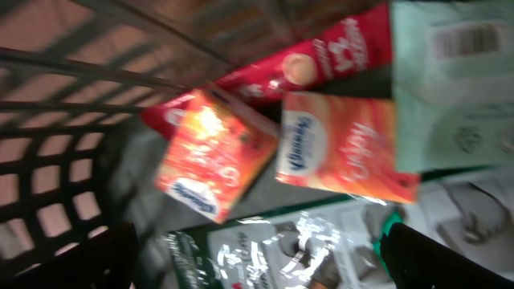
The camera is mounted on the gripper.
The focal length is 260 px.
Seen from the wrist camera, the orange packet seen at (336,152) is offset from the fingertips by 4.2 centimetres right.
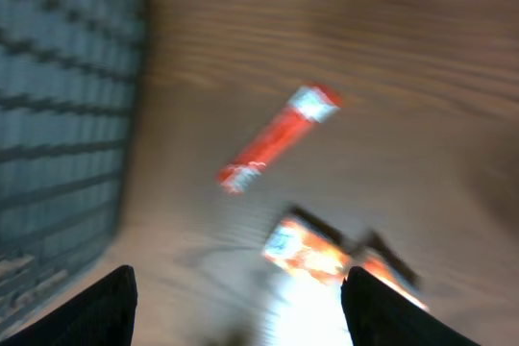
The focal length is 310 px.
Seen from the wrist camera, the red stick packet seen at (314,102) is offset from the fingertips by 8.4 centimetres right.
